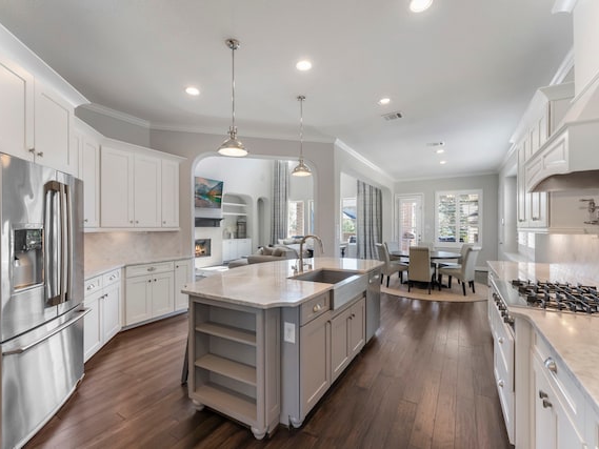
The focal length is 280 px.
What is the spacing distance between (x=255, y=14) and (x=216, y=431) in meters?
2.95

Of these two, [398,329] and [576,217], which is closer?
[576,217]

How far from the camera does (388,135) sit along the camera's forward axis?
4.84 m

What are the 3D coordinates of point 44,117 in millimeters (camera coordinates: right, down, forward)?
(-1908, -804, 2093)

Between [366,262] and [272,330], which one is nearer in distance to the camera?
[272,330]

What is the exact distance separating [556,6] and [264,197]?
9676 millimetres

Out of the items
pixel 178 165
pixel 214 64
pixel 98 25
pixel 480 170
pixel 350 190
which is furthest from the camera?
pixel 350 190

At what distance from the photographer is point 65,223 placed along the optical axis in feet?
6.74

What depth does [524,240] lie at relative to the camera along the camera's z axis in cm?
516

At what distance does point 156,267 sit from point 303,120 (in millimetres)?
2935

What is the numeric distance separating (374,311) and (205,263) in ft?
22.5

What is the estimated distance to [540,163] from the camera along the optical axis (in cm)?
185

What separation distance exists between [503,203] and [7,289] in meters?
8.44

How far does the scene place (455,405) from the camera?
218 centimetres

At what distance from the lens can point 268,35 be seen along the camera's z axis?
7.53 ft

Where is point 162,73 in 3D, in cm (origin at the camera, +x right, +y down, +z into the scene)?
(-139, -154, 286)

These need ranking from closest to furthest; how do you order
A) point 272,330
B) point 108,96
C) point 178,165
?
1. point 272,330
2. point 108,96
3. point 178,165

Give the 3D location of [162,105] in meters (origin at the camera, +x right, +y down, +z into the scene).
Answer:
(-1.77, -1.54, 3.64)

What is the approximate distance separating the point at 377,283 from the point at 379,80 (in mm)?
2269

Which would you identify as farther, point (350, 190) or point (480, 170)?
point (350, 190)

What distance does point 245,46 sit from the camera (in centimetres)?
244

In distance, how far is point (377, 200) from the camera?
940cm

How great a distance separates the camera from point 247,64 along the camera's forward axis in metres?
2.72
